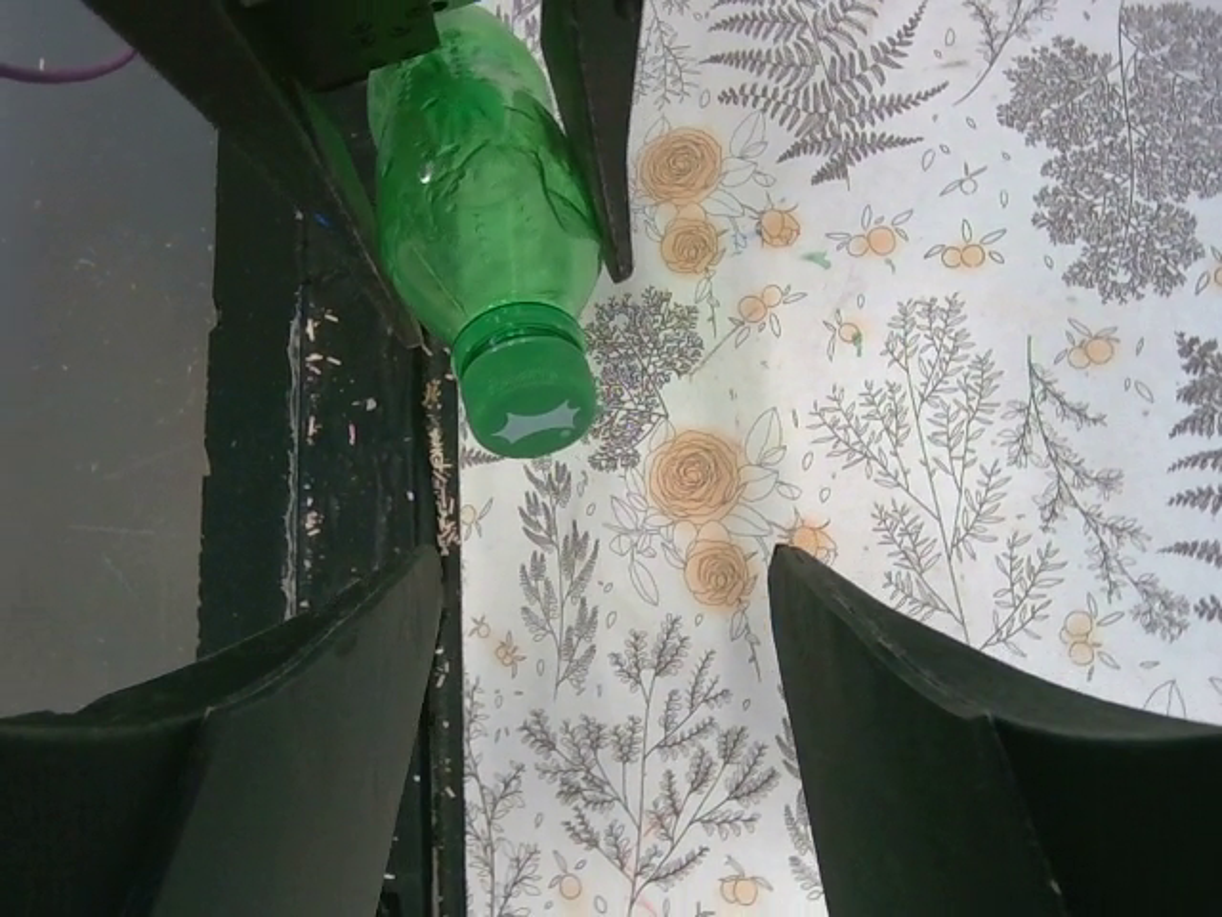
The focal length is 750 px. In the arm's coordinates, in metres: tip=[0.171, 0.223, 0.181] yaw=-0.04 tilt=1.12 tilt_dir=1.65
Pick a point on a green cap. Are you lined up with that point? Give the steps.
Green cap: at (527, 386)
Where the gripper would land if it went straight down: (708, 604)
Offset right in the image ≈ -0.017 m
Offset up in the image ≈ 0.037 m
Image right, in the arm's axes = (cos(yaw), sin(yaw)) = (cos(-0.04), sin(-0.04)) = (0.999, -0.040)
Image up, in the arm's axes = (-sin(yaw), cos(yaw)) = (0.040, 0.999)
Move = offset right * image right + offset up * image up = -0.017 * (0.999, -0.040) + 0.037 * (0.040, 0.999) = (-0.016, 0.038) m
Goal = tip + move = (0.171, 0.223) + (-0.016, 0.038) = (0.155, 0.261) m
Distance to move = sqrt((-0.016)^2 + 0.038^2) = 0.041 m
Lined up (within 0.02 m)? 0.041 >= 0.02, so no
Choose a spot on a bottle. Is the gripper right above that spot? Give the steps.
Bottle: at (485, 214)
Where the gripper would land if it went straight down: (708, 604)
Offset right in the image ≈ -0.031 m
Offset up in the image ≈ 0.084 m
Image right, in the arm's axes = (cos(yaw), sin(yaw)) = (cos(-0.04), sin(-0.04)) = (0.999, -0.040)
Image up, in the arm's axes = (-sin(yaw), cos(yaw)) = (0.040, 0.999)
Move = offset right * image right + offset up * image up = -0.031 * (0.999, -0.040) + 0.084 * (0.040, 0.999) = (-0.028, 0.085) m
Goal = tip + move = (0.171, 0.223) + (-0.028, 0.085) = (0.143, 0.308) m
Distance to move = sqrt((-0.028)^2 + 0.085^2) = 0.089 m
Lined up (within 0.02 m)? 0.089 >= 0.02, so no
